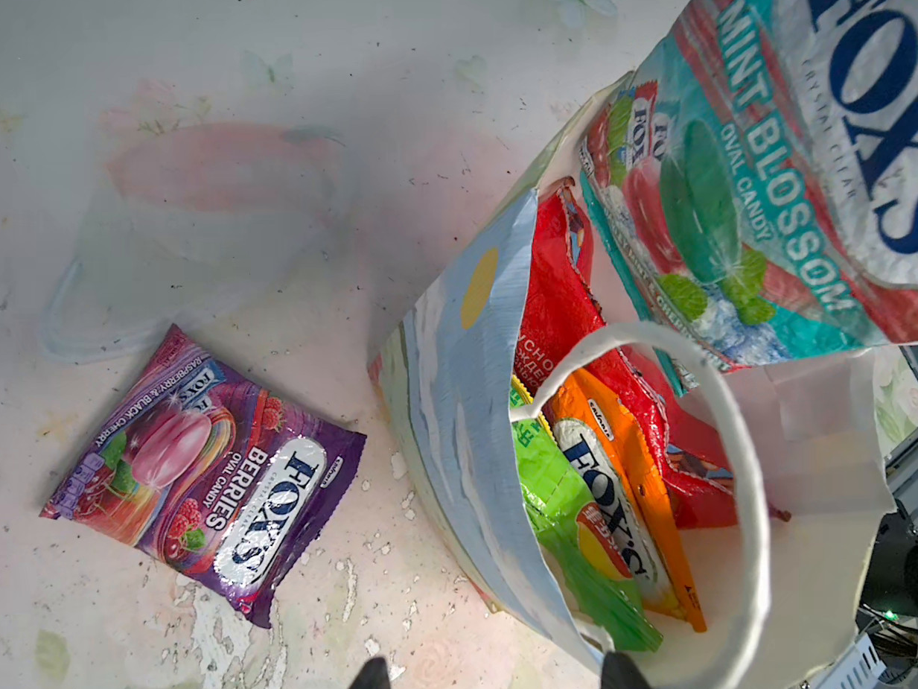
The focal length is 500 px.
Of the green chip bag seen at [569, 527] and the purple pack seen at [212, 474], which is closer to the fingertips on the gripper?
The green chip bag.
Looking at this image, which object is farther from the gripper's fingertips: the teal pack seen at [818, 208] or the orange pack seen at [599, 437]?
The orange pack.
